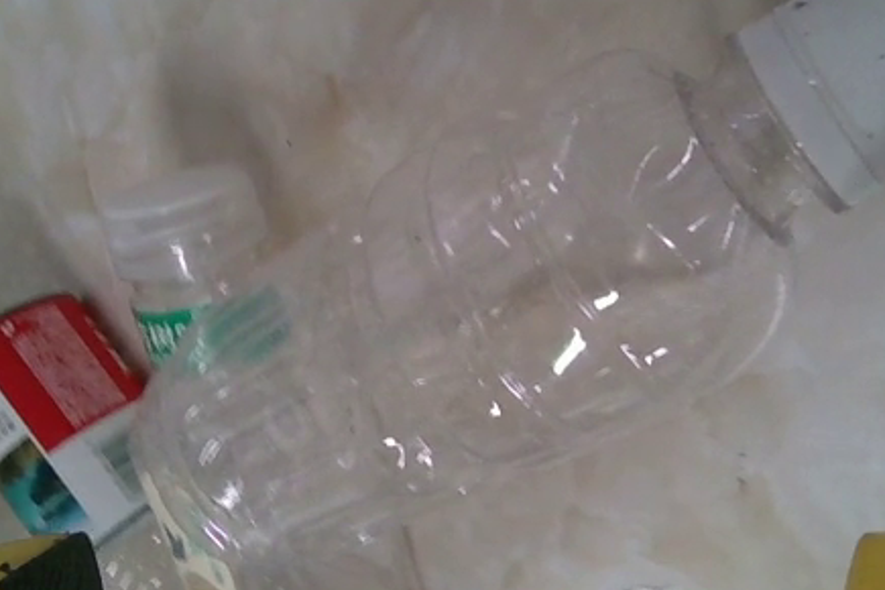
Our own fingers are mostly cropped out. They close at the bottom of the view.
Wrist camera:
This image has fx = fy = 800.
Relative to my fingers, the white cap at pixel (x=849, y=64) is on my right.
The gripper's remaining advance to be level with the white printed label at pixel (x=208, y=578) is 95 mm.
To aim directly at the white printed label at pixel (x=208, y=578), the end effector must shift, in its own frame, down.
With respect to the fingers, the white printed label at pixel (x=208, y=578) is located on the left.
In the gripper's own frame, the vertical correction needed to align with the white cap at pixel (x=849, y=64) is 51 mm up.
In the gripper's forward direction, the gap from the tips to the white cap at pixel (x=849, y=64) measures 39 mm.
